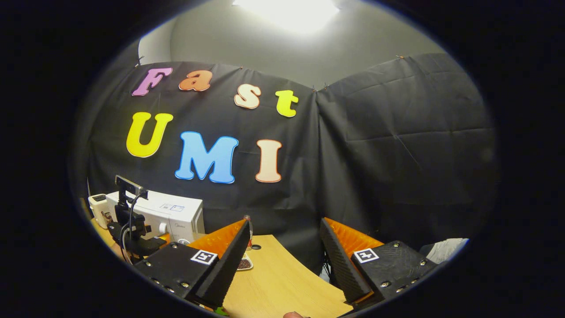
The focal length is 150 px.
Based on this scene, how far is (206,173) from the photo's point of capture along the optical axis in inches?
28.17

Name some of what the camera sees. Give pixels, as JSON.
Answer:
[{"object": "bare tabletop", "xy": [282, 282]}]

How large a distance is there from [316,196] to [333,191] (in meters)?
0.14

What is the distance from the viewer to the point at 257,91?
36.36 inches

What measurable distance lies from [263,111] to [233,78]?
38.8 cm

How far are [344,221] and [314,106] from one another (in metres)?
1.01

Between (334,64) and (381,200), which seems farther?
(334,64)

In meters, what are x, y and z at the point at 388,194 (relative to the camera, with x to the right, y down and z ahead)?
(0.514, 0.183, 0.543)

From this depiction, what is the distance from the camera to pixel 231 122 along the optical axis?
0.82 meters

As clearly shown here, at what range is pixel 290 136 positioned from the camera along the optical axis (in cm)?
100.3

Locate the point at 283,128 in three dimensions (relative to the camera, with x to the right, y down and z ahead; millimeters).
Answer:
(-3, -271, 990)

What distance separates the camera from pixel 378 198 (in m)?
0.59

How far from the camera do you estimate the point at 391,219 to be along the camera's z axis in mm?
503

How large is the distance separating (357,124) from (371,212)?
1.905ft

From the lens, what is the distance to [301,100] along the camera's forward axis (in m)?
1.09

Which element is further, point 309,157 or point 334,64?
point 334,64

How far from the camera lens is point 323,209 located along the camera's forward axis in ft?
2.72

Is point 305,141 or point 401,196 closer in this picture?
point 401,196
